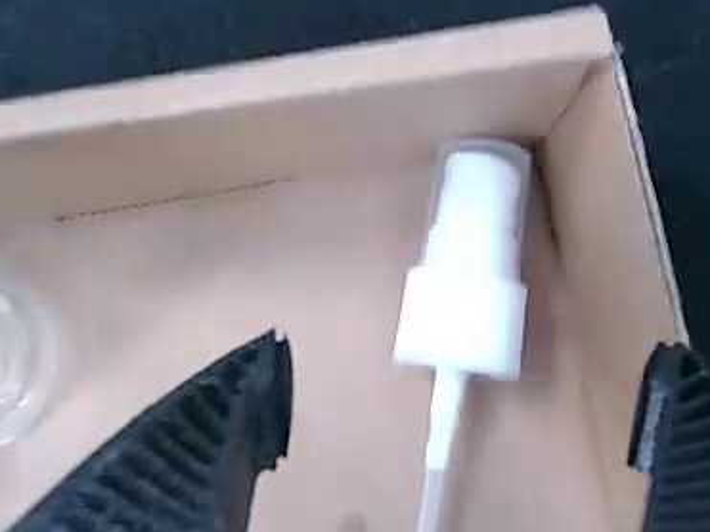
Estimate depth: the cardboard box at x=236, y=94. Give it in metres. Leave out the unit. 0.139
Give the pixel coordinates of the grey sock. Not in the image
